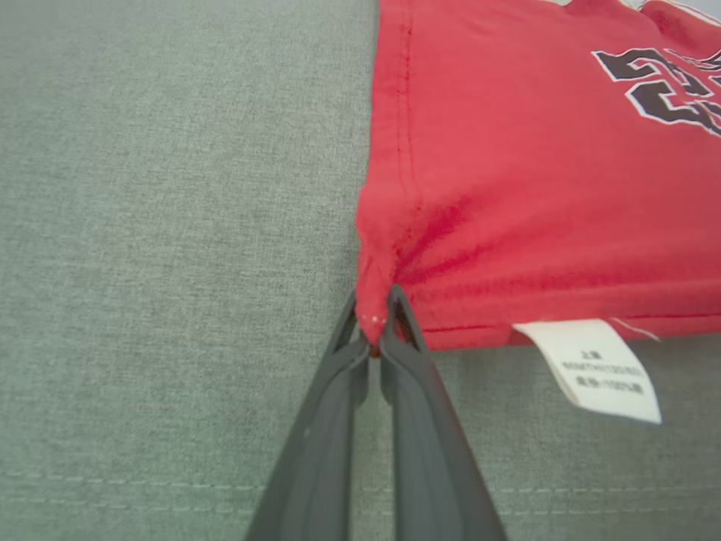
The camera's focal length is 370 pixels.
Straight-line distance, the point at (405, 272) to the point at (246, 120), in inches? Straight line: 3.9 inches.
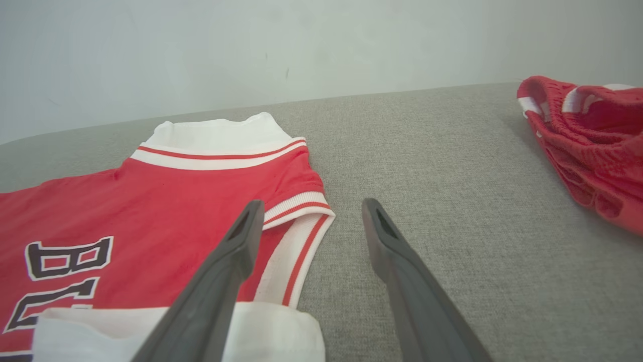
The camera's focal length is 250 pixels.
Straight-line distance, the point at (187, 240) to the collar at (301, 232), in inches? Straight line: 2.8 inches.
